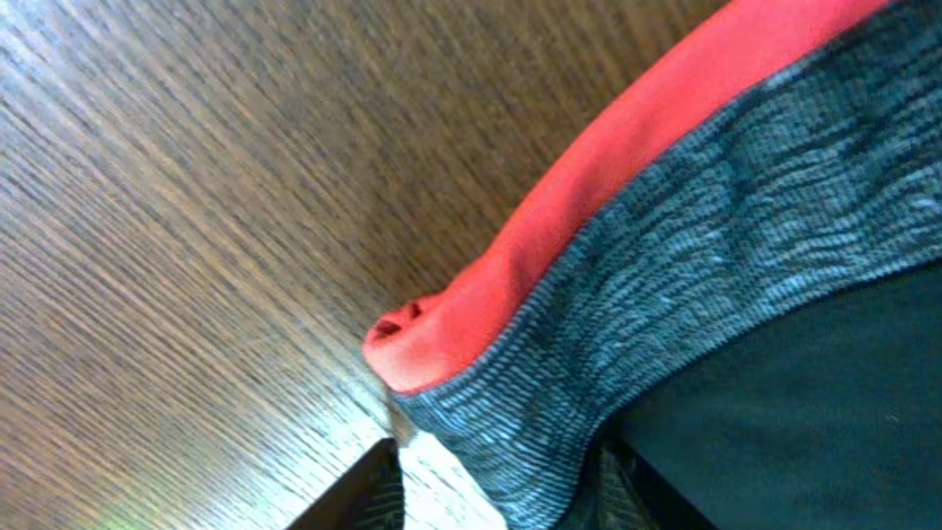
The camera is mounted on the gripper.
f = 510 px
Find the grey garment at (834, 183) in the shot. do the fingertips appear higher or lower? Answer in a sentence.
In the shot, the fingertips appear lower than the grey garment at (834, 183).
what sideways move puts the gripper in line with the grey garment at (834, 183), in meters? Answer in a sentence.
The left/right gap between the gripper fingers and the grey garment at (834, 183) measures 0.044 metres right.
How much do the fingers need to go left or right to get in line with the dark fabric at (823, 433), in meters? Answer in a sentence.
In the left-right direction, the dark fabric at (823, 433) is displaced from the claw by 0.060 metres right.
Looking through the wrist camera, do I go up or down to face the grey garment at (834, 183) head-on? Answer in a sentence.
In image space, the end effector points at the grey garment at (834, 183) after moving up.
